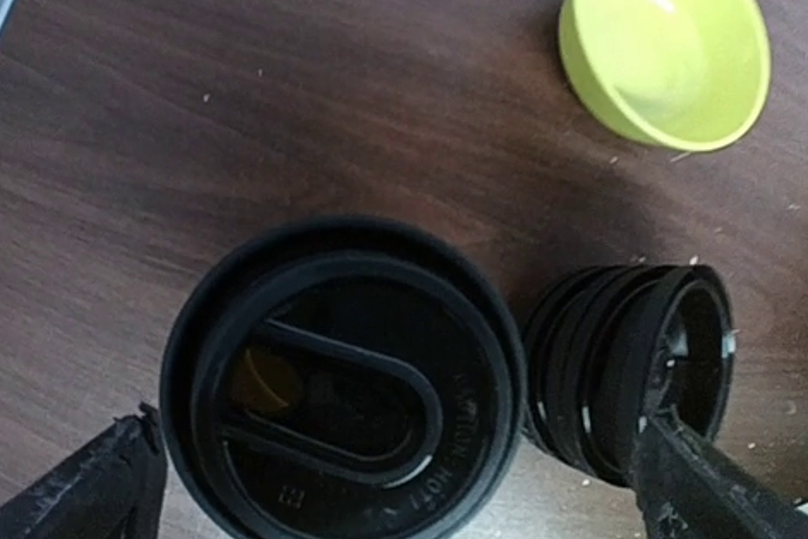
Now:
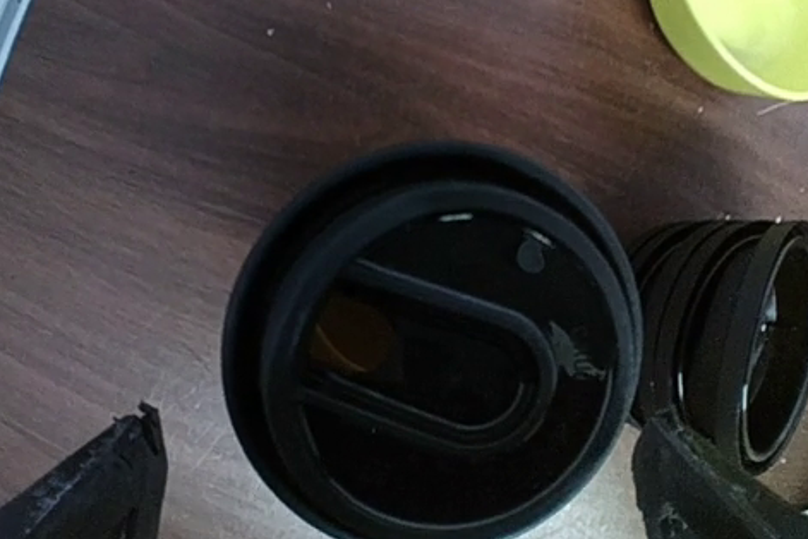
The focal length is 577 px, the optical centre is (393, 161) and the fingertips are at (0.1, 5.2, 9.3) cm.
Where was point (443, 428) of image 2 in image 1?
[346, 459]
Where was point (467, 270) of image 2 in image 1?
[361, 327]
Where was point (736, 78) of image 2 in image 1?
[641, 132]
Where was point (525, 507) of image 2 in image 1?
[424, 525]
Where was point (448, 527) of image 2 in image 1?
out of view
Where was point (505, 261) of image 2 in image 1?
[394, 320]
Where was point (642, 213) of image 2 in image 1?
[556, 259]
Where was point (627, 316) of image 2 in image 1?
[504, 365]
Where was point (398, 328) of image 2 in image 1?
[304, 375]
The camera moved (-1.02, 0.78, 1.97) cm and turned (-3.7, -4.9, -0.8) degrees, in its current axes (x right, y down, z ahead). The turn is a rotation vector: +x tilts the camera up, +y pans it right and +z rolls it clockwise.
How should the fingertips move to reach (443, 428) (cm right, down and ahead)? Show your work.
Same point in image 1: (346, 459)
Lens distortion: too large to triangulate
Depth ≈ 9.4 cm
Right of the camera ≈ 0.9 cm
Down from the camera ≈ 4.7 cm
Offset = (right, down, depth) − fingertips = (0.9, 4.7, 9.4) − (0.1, 5.2, 9.3) = (0.8, -0.5, 0.1) cm
Would the fingertips close on that exact spot? yes
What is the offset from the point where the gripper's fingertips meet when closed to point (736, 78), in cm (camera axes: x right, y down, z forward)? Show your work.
Same point in image 1: (641, 132)
Lens distortion: too large to triangulate
Depth ≈ 19.7 cm
Right of the camera ≈ 13.4 cm
Down from the camera ≈ -3.2 cm
Offset = (right, down, depth) − fingertips = (13.4, -3.2, 19.7) − (0.1, 5.2, 9.3) = (13.3, -8.4, 10.4) cm
Would the fingertips close on that exact spot? no
